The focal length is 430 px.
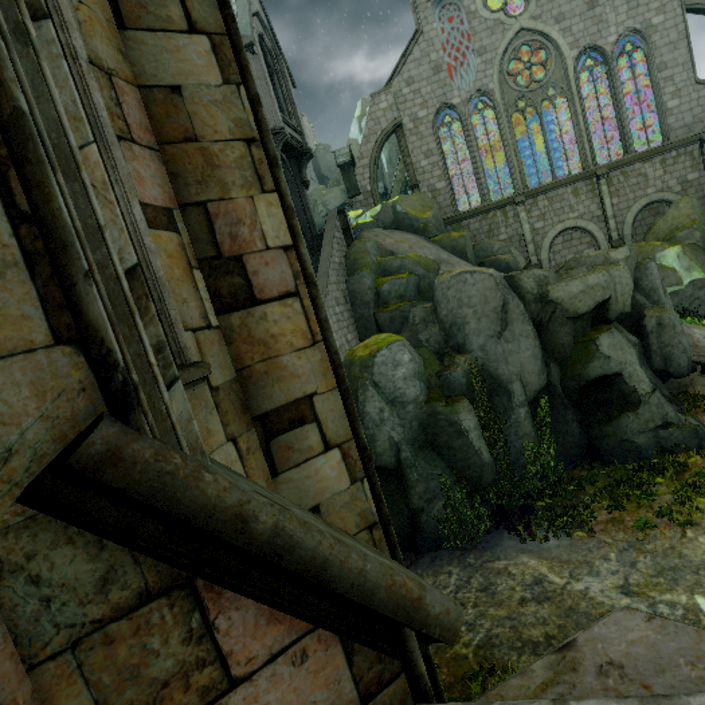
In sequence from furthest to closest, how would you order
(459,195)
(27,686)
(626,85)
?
(459,195)
(626,85)
(27,686)

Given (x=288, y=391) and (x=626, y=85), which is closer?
(x=288, y=391)

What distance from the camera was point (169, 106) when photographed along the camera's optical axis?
137 inches

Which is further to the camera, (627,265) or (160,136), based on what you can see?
(627,265)

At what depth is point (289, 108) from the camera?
2504 centimetres

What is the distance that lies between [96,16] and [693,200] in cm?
3003

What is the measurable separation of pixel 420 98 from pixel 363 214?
8.35 meters

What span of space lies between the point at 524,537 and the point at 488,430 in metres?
3.46

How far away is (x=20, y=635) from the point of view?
1364mm

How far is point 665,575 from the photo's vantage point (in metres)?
9.84

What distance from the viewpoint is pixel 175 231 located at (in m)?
3.35

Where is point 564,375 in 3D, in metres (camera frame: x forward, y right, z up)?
(15.09, 7.67, -0.83)

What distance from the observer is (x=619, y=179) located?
25786 millimetres

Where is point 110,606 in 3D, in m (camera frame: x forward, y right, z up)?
(1.47, -0.81, -0.85)

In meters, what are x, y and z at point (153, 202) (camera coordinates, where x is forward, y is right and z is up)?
(3.20, -1.43, 1.08)

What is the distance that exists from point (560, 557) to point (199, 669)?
12.7m

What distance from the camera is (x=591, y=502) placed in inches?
522

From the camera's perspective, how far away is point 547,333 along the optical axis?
604 inches

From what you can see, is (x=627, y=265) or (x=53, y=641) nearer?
(x=53, y=641)

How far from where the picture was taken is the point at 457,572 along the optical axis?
1223 centimetres

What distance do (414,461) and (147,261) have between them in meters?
11.6

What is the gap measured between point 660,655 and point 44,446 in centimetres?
252

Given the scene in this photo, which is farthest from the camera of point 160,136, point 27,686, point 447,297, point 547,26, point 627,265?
point 547,26
